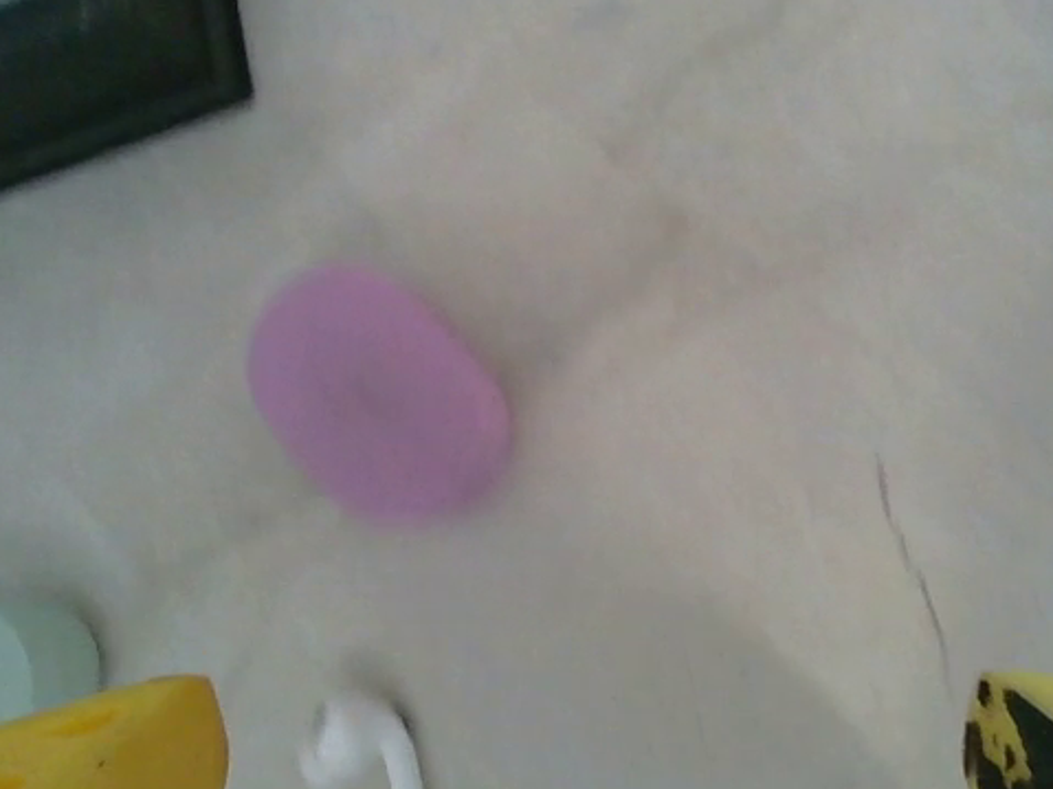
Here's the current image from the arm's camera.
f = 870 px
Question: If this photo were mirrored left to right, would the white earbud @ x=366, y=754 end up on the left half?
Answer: No

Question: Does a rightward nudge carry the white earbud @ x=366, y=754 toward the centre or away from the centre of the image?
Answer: Toward the centre

